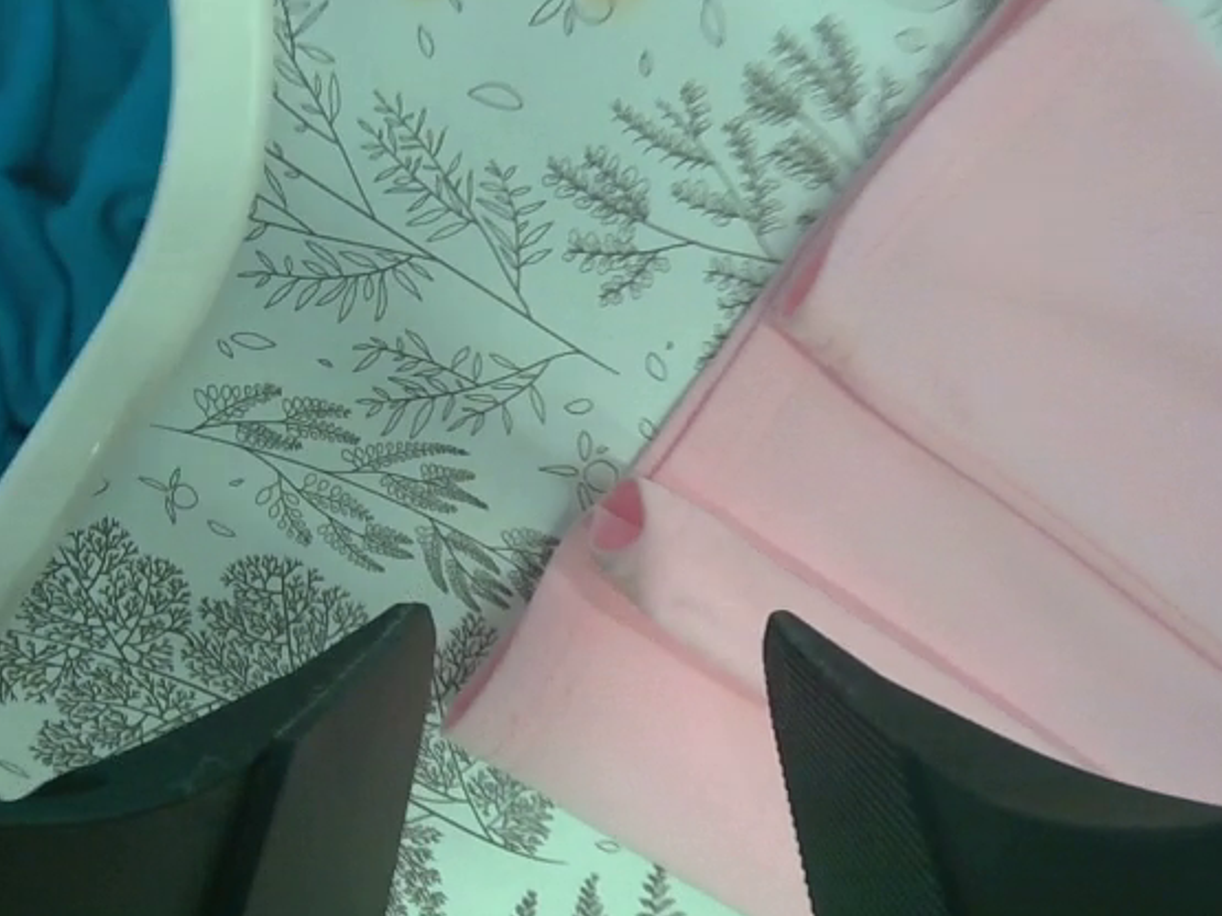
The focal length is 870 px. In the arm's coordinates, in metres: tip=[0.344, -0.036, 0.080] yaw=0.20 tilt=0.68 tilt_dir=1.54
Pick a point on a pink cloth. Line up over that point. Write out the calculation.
Pink cloth: pixel (1005, 441)
Where the gripper would land: (546, 540)
Gap right in the image ≈ 0.120 m
Gap up in the image ≈ 0.024 m
Image right, in the arm's axes = (cos(yaw), sin(yaw)) = (cos(0.20), sin(0.20)) = (0.980, 0.199)
Image up, in the arm's axes = (-sin(yaw), cos(yaw)) = (-0.199, 0.980)
Move = gap right · image right + gap up · image up = 0.120 · (0.980, 0.199) + 0.024 · (-0.199, 0.980) = (0.113, 0.047) m
New position = tip + move = (0.344, -0.036) + (0.113, 0.047) = (0.457, 0.011) m
Length of the move = √(0.113² + 0.047²) = 0.122 m
Lined up to begin with (within 0.02 m)? 0.122 ≥ 0.02, so no
